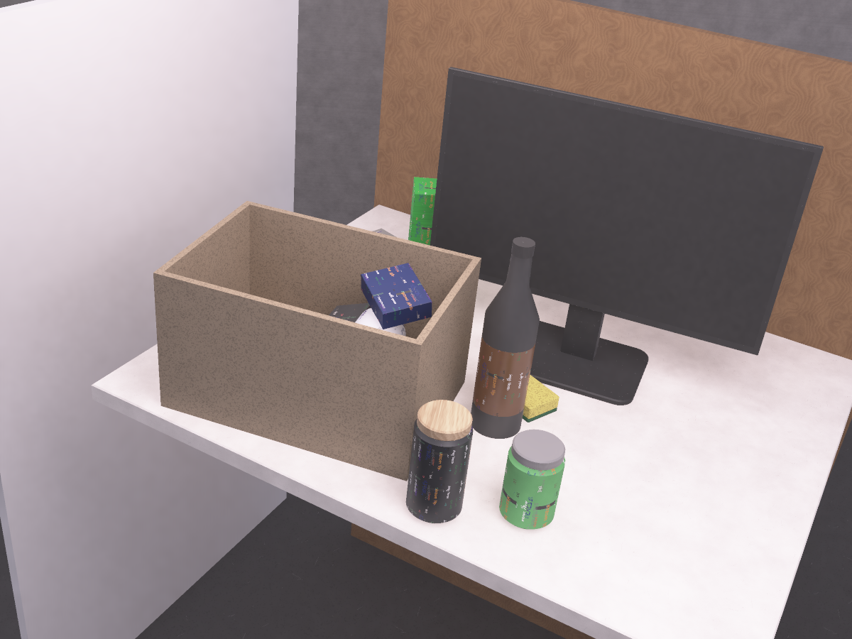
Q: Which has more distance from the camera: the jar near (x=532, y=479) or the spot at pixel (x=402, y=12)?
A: the spot at pixel (x=402, y=12)
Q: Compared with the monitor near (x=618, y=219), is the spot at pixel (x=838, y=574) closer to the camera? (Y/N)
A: N
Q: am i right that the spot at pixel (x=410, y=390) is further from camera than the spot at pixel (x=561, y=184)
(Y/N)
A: N
